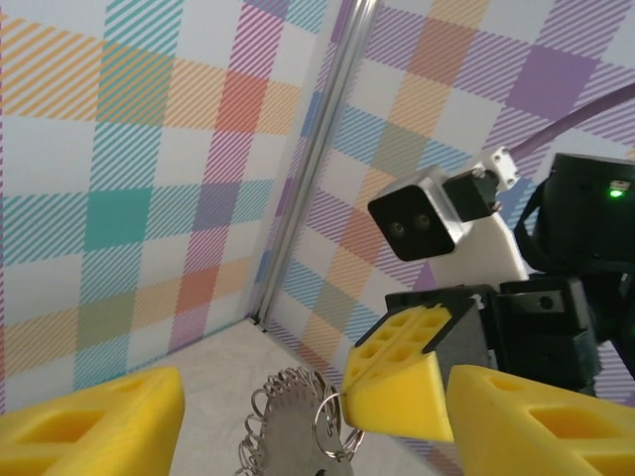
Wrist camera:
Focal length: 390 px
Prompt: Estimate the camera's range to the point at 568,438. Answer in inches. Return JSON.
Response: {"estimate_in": 2.5}

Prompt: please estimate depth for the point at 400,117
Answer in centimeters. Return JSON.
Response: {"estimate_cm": 69.4}

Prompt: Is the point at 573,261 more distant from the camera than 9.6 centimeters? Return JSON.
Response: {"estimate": true}

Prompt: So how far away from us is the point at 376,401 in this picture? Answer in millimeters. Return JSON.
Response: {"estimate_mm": 149}

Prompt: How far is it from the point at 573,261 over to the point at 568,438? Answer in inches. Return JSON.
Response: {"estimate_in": 7.4}

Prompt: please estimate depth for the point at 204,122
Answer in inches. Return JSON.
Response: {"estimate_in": 22.2}

